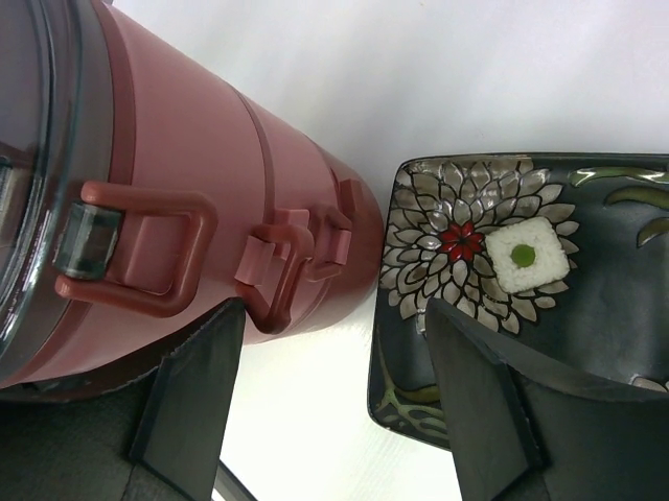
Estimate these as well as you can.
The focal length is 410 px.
<question>Is the black square flower-patterned plate seen at 600,320 closer to the image's left edge than to its right edge?</question>
<answer>no</answer>
<question>To drag the black square flower-patterned plate seen at 600,320 toward the middle of the image, which side of it do you hold, right or left?</question>
<answer>left</answer>
